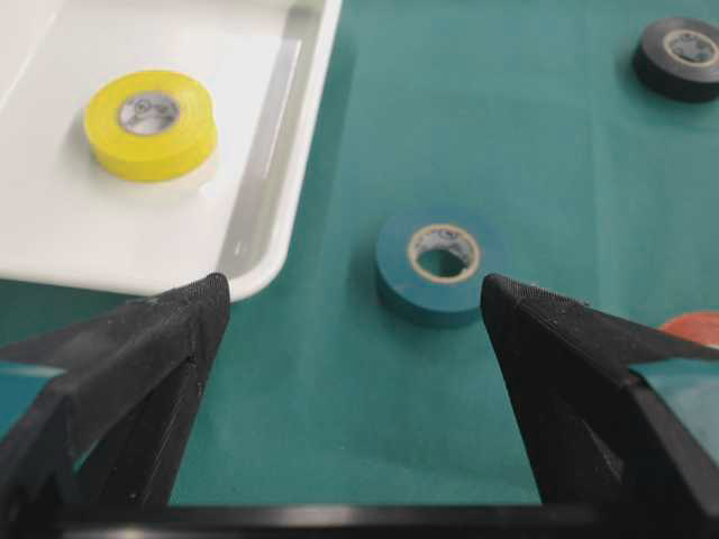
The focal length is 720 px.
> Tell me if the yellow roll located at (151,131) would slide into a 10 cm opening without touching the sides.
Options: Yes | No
Yes
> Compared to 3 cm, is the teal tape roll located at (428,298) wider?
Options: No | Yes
Yes
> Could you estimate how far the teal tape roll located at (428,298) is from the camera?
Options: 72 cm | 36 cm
36 cm
